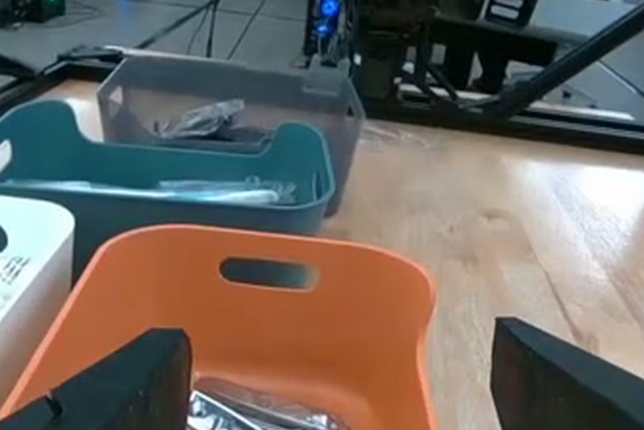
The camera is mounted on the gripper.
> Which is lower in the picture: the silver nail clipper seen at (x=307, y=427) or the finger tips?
the silver nail clipper seen at (x=307, y=427)
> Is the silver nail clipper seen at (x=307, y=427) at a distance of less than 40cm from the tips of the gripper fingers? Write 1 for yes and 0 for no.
1
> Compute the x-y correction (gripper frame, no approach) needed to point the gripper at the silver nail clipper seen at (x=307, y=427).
0.1cm to the right; 12.7cm down
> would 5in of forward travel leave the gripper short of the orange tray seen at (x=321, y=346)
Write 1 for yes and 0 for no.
1
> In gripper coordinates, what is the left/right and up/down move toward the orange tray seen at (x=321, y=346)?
0.9cm to the right; 10.2cm down
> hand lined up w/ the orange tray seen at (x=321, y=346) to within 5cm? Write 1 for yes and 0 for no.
0
